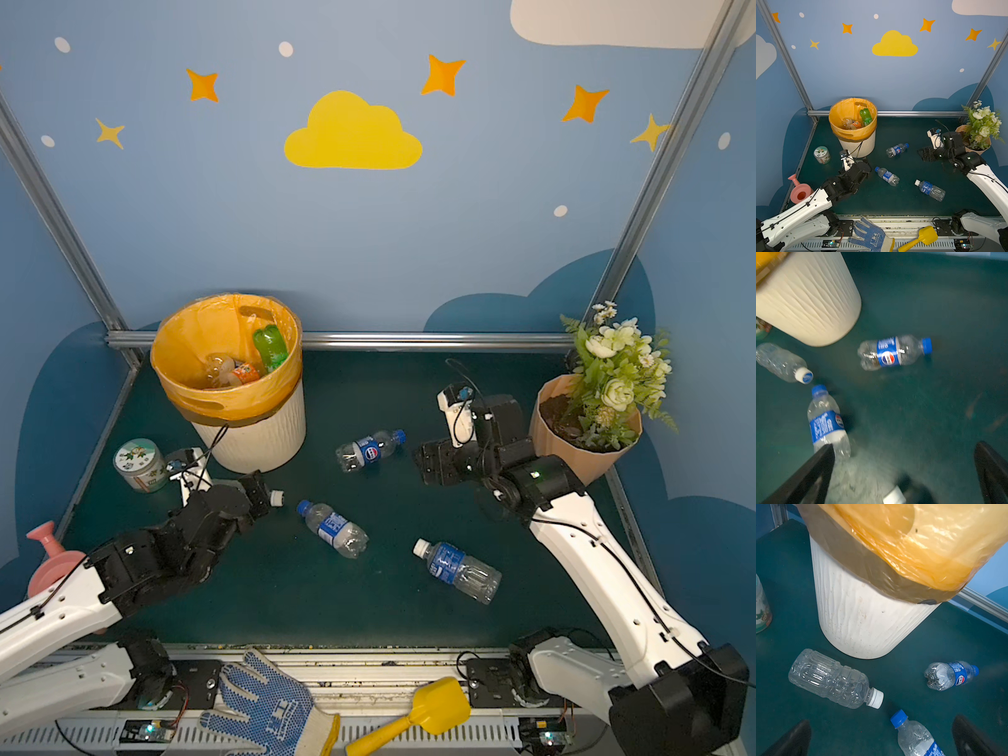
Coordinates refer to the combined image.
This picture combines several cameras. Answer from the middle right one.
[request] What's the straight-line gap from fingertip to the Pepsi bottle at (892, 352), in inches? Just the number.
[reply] 9.3
